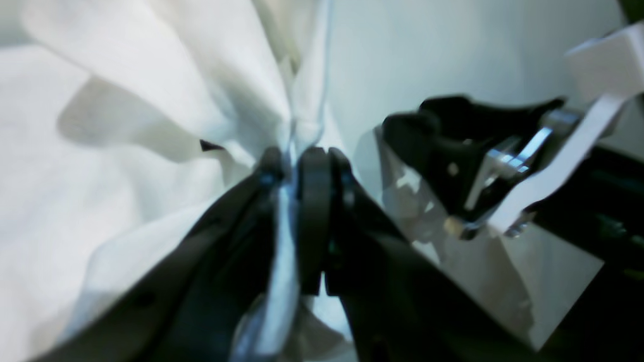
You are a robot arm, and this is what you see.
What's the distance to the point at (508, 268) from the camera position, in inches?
That's 12.0 inches.
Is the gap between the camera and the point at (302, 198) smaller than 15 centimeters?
yes
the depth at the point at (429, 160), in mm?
About 213 millimeters from the camera.
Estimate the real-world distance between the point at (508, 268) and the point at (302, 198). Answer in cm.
Somewhere around 27.9 centimeters.
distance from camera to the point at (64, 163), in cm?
17.1 centimeters, roughly.
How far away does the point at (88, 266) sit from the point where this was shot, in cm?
17.0 centimeters.
